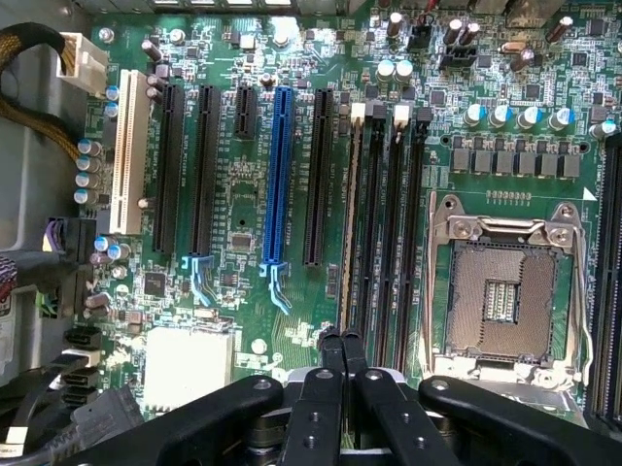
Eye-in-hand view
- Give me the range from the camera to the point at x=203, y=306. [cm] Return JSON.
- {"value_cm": 21.1}
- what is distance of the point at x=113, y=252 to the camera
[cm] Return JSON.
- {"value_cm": 20.7}
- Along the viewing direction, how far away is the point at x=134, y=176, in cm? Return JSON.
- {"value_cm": 20.4}
